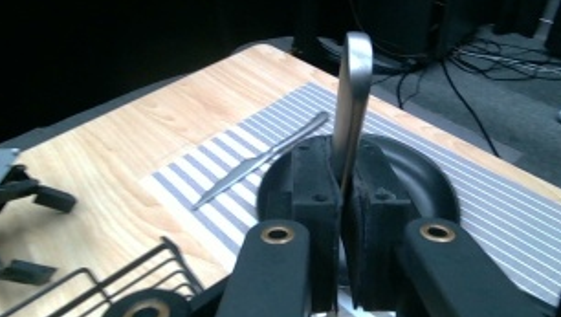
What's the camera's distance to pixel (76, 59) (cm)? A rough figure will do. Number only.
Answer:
129
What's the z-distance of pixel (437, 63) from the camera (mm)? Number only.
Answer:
1861
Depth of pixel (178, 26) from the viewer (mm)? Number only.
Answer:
1496
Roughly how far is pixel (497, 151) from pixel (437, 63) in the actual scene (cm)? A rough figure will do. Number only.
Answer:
63
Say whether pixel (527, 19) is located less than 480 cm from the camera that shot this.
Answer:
Yes.
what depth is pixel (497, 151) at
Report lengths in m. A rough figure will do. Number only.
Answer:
1.41
